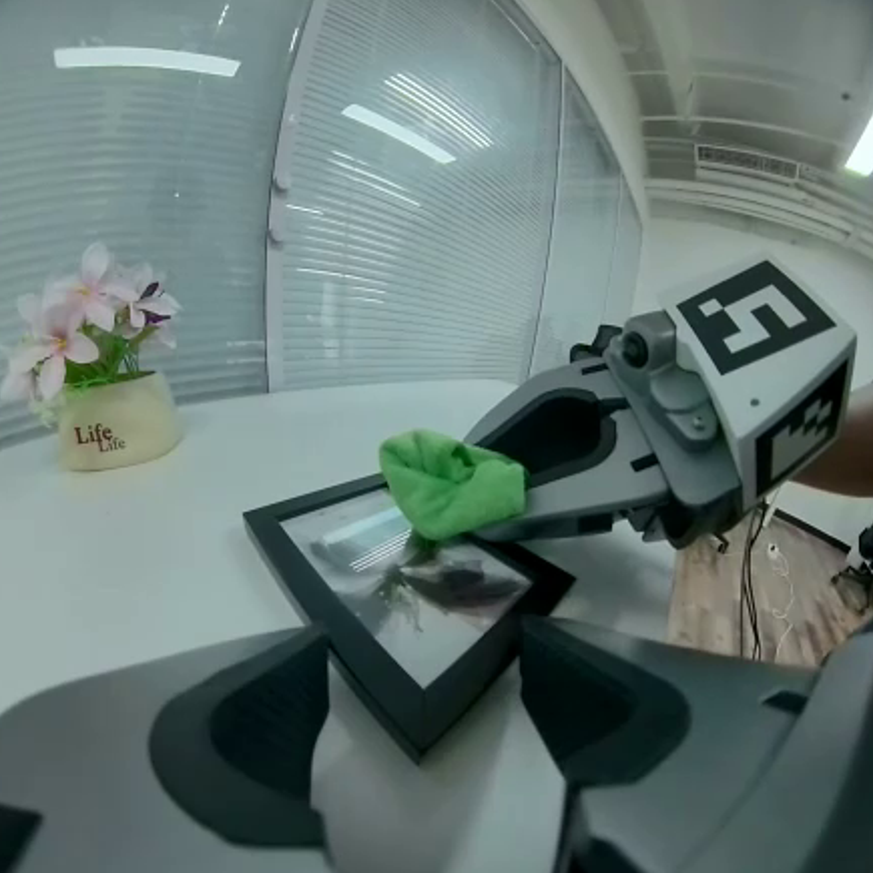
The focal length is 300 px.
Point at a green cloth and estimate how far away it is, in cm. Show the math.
Pixel: (452, 488)
Edges: (441, 434), (473, 531)
Size in the image = √((473 − 441)² + (531 − 434)²) = 102 px
Real size ≈ 4.7 cm
Depth = focal length × real size ÷ size in the image = 300 × 4.7 ÷ 102 = 13.8 cm
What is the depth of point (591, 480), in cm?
12.4
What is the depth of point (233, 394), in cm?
48.6
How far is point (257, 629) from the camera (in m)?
0.109
